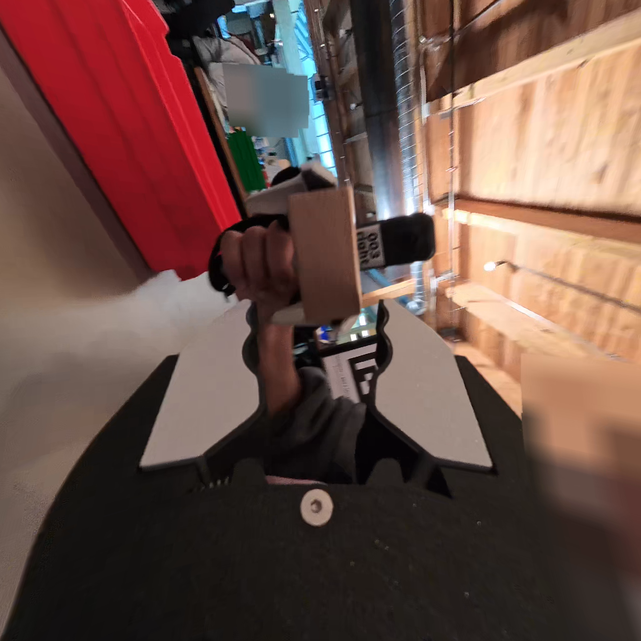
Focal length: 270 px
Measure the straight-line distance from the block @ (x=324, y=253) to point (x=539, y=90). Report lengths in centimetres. 370.2 cm
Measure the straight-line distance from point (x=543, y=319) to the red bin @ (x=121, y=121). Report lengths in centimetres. 415.2 cm
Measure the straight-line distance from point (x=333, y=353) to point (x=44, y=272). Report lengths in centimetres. 63.2 cm
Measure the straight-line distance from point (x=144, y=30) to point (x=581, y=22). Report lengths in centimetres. 332.8 cm
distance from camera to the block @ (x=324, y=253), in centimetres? 12.3 cm
